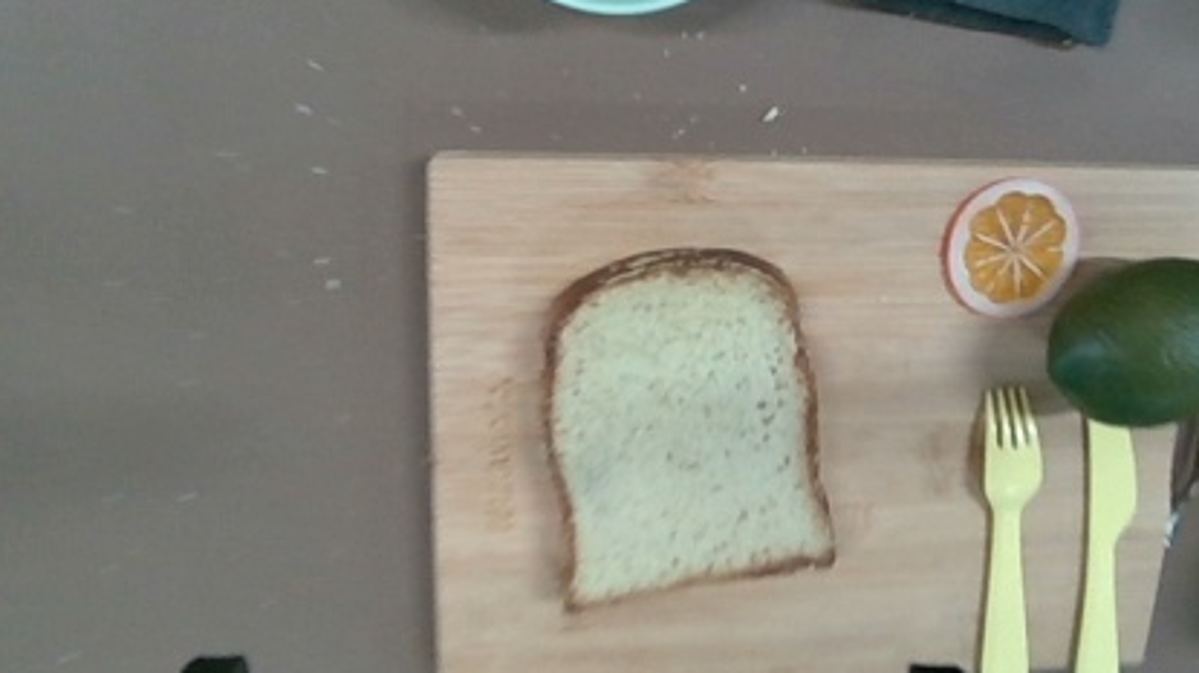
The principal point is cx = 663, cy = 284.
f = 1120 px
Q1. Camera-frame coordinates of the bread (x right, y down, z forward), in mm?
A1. (6, 32, 448)

